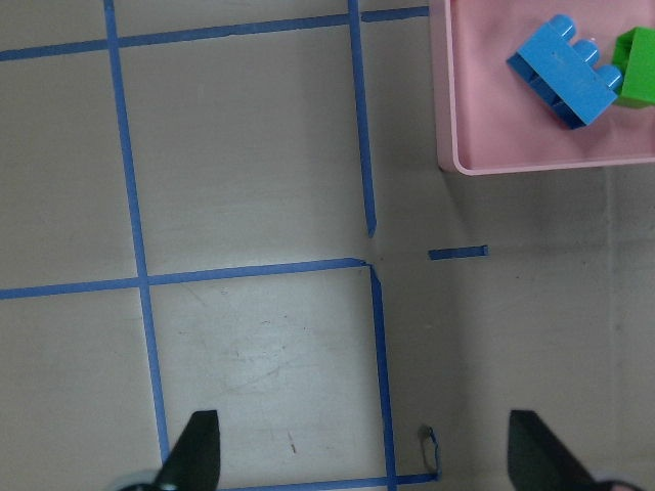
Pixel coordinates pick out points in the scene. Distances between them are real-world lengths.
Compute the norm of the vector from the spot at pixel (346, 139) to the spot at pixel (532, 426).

That's roughly 381mm.

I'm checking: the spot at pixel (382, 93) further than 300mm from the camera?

Yep

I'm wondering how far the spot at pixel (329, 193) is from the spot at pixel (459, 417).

About 273mm.

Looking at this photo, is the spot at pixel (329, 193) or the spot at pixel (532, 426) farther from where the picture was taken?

Looks like the spot at pixel (329, 193).

